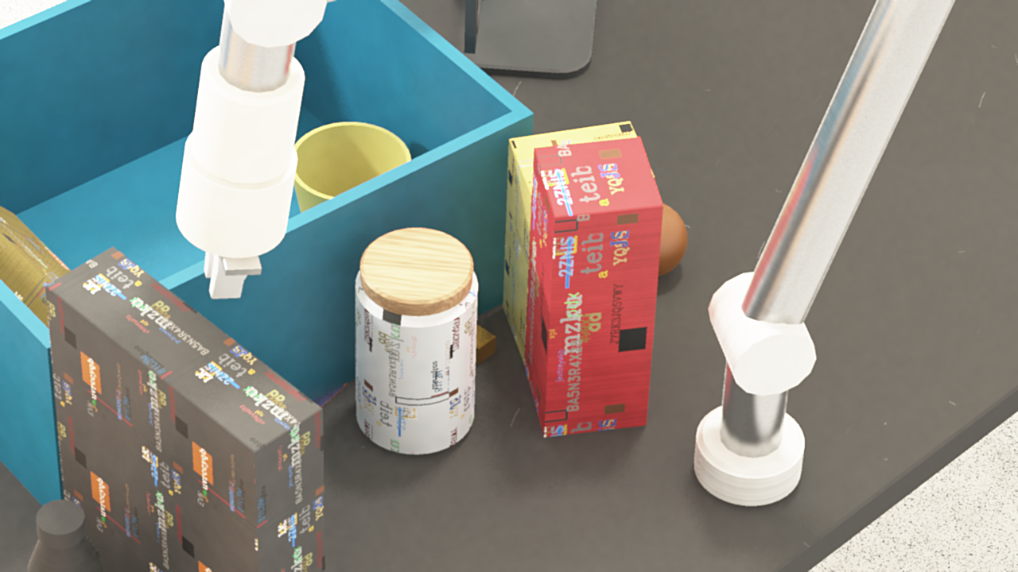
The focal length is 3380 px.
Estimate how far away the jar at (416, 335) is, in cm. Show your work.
True size ≈ 16.1 cm
Opposite edges: (416, 228), (416, 454)
Size in the image = 454 - 228 = 226 px
Distance from the camera = focal length * true size / size in the image = 3380 * 16.1 / 226 = 240.8 cm
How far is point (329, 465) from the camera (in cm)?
234.5
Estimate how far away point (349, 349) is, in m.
2.384
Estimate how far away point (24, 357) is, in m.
2.219
